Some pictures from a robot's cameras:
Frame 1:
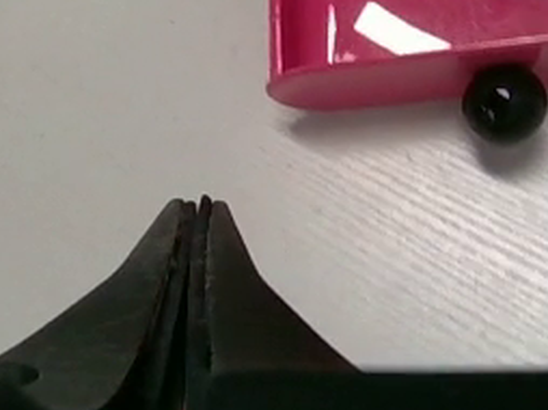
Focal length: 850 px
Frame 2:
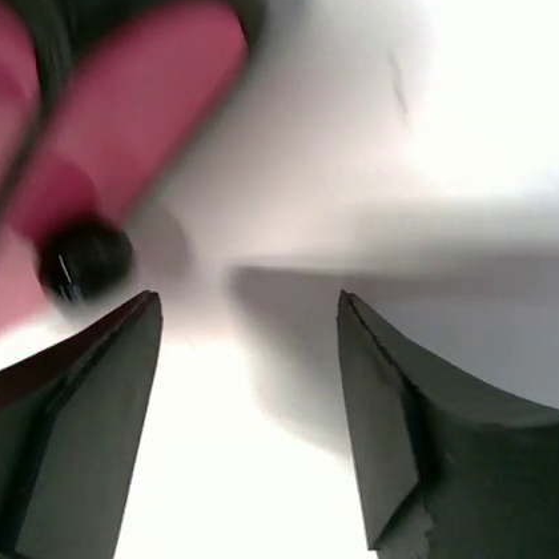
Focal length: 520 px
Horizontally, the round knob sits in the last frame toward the left.
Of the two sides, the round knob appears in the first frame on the right.
